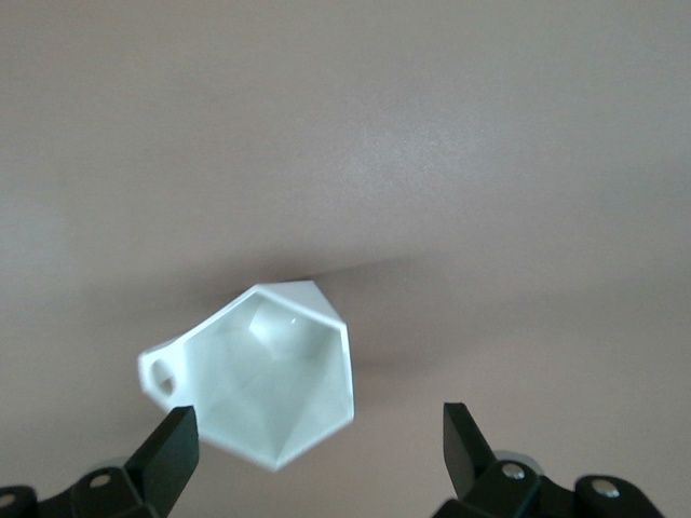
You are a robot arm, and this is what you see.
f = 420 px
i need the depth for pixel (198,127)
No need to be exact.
about 28 cm
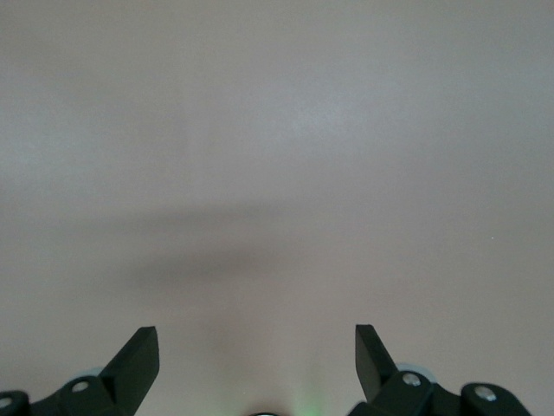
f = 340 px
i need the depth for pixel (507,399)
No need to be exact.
about 9 cm
